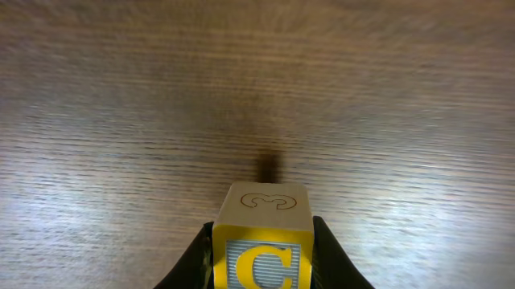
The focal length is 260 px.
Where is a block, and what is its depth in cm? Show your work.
Location: (263, 235)
Edge pixels: (212, 235), (313, 235)
Size in the image = 313 - 212 = 101 px
Actual size ≈ 2.9 cm
Distance = focal length × actual size / size in the image = 260 × 2.9 / 101 = 7.5 cm
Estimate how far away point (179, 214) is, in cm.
12.2
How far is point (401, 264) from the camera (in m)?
0.129
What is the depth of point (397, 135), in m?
0.109
